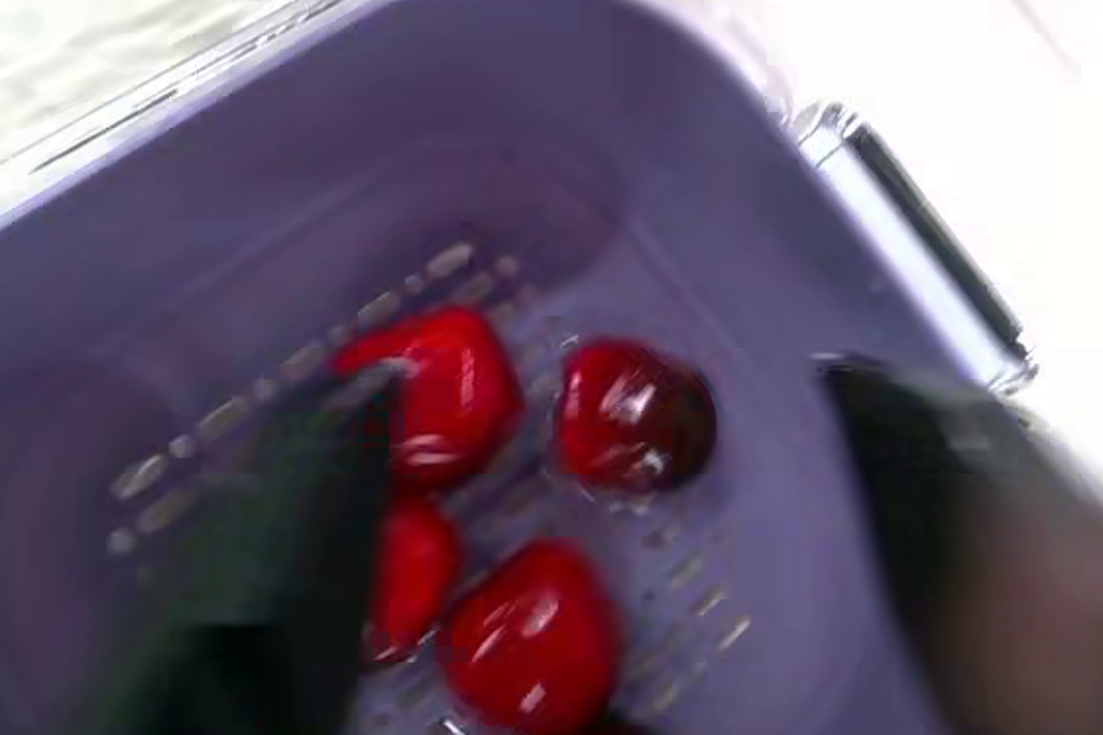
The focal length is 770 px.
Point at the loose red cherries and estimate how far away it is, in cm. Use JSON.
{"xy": [529, 647], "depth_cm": 13.7}
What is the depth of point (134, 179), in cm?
9.8
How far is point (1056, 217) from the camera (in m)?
0.198
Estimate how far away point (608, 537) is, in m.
0.155
